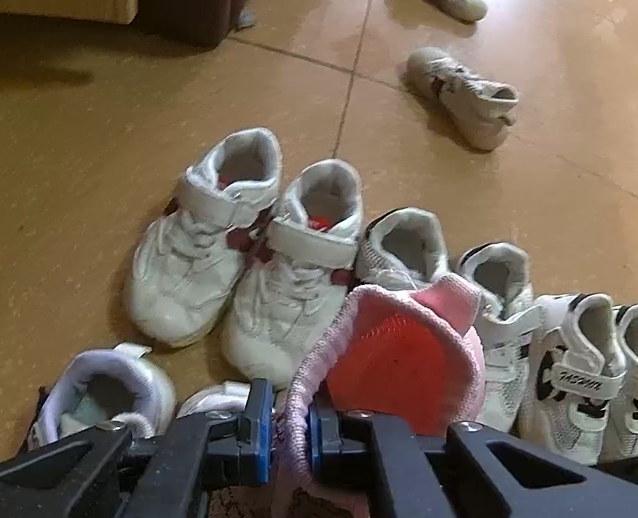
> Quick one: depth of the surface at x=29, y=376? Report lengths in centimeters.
Somewhere near 29.4 cm.
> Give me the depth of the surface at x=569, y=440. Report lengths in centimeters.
Its depth is about 32.8 cm.
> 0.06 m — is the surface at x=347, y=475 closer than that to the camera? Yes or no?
No.
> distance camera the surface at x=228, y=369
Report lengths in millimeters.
Approximately 335 mm.
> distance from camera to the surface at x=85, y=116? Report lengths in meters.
About 0.396 m.
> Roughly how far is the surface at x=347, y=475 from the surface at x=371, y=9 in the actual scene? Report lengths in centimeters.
I get 58.5 cm.
